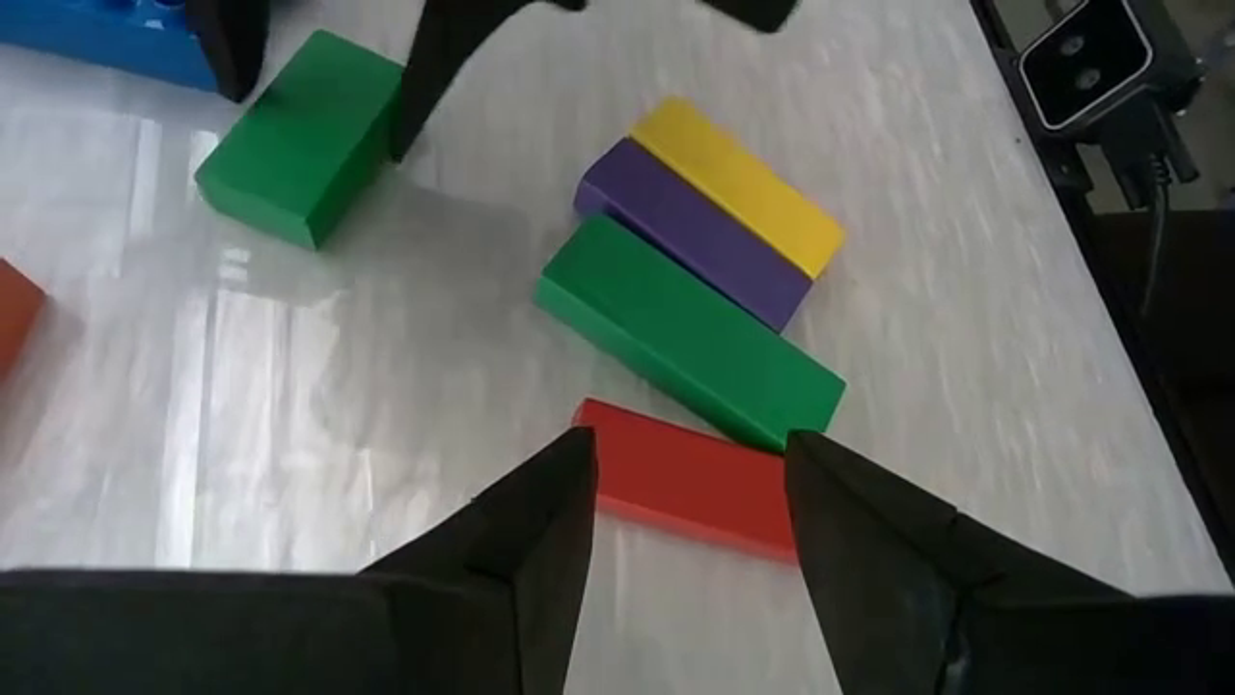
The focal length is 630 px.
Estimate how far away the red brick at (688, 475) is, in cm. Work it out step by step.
Physical span ≈ 2.6 cm
Edges: (671, 534), (702, 432)
Span in pixels = sqrt((702 - 671)^2 + (534 - 432)^2) = 107 px
Depth = focal length * physical span / span in pixels = 630 * 2.6 / 107 = 15.3 cm
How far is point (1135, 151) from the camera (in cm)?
24.8
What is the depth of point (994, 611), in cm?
5.3
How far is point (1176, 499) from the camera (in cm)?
21.8
